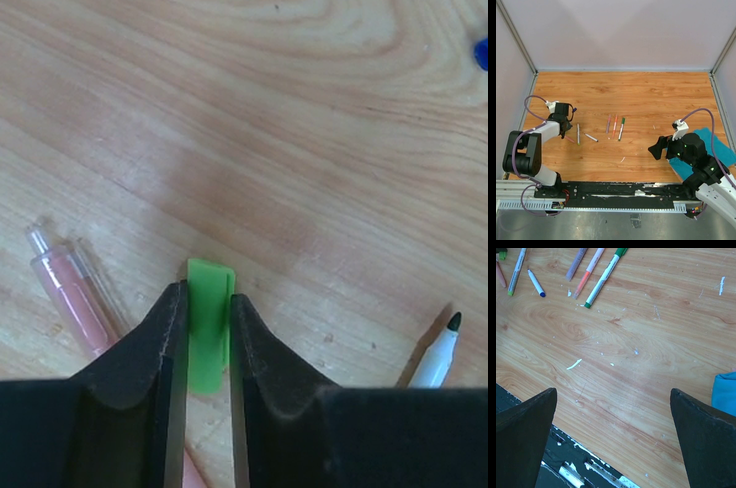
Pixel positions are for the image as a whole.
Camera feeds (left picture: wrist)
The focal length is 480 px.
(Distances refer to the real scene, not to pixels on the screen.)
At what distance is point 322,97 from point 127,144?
60 mm

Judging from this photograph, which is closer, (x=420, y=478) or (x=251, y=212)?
(x=420, y=478)

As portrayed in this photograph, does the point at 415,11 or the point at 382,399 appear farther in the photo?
the point at 415,11

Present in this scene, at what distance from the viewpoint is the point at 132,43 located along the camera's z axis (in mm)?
137

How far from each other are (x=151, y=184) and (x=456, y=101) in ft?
0.311

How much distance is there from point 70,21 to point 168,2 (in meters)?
0.029

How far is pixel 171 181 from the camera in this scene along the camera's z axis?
0.145 meters

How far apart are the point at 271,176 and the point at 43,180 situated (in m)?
0.069

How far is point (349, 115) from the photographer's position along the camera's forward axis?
14.6 centimetres

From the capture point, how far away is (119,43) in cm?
13.7

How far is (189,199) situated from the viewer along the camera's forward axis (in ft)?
0.481

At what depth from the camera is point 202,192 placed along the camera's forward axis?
0.481 ft

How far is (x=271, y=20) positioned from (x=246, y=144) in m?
0.036

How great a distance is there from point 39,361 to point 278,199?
0.093 metres

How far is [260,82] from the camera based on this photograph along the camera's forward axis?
5.59 inches

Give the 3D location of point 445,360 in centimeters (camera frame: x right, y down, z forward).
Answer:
(6.3, 3.6, 15.5)

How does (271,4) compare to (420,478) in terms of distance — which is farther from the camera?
(271,4)

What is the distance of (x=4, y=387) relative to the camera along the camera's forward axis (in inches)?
1.33

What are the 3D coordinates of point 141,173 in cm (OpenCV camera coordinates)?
(-3.1, -2.1, 14.4)

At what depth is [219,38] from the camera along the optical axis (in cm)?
13.9

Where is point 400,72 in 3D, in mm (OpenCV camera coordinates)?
(46, -51, 144)
